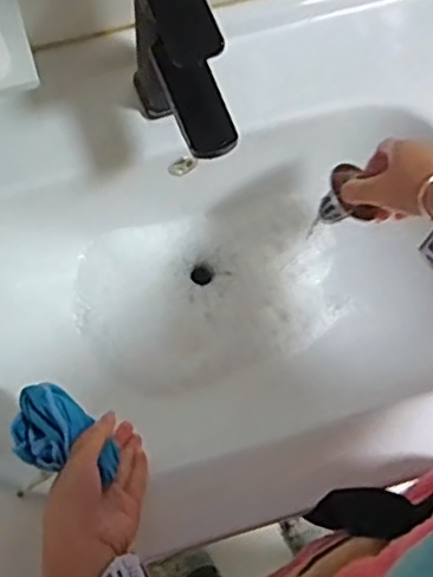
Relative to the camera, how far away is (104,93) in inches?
27.11

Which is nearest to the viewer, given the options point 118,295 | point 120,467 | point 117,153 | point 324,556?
point 324,556

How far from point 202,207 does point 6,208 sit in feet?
0.71

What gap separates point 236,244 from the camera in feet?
2.63

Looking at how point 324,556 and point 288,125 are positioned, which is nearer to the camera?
point 324,556

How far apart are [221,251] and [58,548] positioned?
0.40m

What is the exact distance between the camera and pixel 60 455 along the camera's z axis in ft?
1.82

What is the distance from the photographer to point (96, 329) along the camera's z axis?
2.448ft

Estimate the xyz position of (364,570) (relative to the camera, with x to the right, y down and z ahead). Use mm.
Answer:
(79, 152, 401)

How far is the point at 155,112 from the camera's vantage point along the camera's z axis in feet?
2.30

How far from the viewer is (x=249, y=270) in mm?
791

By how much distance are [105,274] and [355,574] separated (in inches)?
17.59

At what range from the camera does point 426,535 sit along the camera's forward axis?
1.260 ft

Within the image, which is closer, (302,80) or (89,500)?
(89,500)

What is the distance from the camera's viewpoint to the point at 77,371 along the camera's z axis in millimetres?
719

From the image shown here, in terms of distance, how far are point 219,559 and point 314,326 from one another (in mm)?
658

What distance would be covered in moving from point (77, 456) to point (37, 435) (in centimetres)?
4.9

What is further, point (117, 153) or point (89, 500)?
point (117, 153)

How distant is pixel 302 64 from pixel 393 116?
4.76 inches

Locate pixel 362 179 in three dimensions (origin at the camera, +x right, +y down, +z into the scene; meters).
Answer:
(0.124, -0.094, 0.630)

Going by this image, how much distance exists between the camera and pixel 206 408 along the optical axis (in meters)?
0.74

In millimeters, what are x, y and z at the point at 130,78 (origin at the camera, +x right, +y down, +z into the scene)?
(-84, -205, 696)

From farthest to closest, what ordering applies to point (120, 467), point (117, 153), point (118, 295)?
point (118, 295) > point (117, 153) > point (120, 467)
